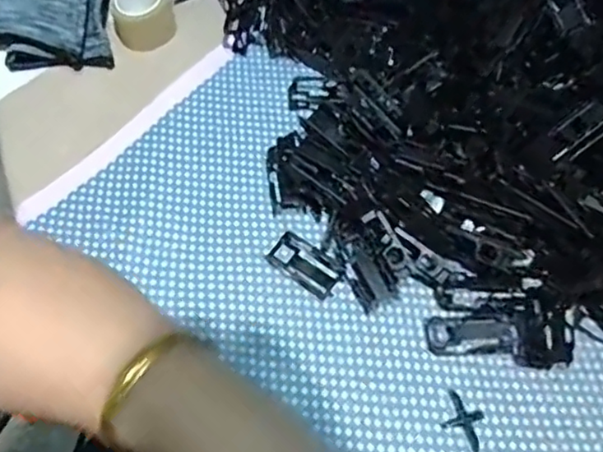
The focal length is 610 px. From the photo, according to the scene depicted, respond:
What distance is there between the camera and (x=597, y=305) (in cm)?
30.5

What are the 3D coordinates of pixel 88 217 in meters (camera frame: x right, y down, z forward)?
(-0.117, -0.005, 0.328)

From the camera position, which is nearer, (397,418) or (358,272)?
(397,418)

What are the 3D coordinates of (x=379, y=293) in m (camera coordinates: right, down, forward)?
(0.040, 0.035, 0.313)

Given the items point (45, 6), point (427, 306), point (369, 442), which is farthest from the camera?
point (45, 6)

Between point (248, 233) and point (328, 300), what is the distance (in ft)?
0.186

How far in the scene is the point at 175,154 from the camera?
347 millimetres

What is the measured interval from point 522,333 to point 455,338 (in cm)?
3.3

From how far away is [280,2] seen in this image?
381 millimetres

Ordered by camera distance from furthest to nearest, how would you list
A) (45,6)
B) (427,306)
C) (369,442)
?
(45,6) > (427,306) > (369,442)

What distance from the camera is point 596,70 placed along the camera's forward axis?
0.324 metres

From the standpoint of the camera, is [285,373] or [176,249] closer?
[285,373]

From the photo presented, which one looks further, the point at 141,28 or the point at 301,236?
the point at 141,28

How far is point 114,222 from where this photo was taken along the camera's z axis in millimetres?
326

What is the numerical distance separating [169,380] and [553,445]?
18.0 centimetres

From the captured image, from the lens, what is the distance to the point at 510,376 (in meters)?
0.298

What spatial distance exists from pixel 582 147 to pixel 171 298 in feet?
0.719

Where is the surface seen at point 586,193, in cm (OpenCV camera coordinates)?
(14.2, -1.6, 31.0)

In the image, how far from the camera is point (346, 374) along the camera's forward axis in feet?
0.964

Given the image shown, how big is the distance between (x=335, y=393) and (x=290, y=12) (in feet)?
0.766

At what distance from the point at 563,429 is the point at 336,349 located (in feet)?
0.359

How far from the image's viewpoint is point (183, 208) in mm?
332

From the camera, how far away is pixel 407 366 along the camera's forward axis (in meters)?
0.297
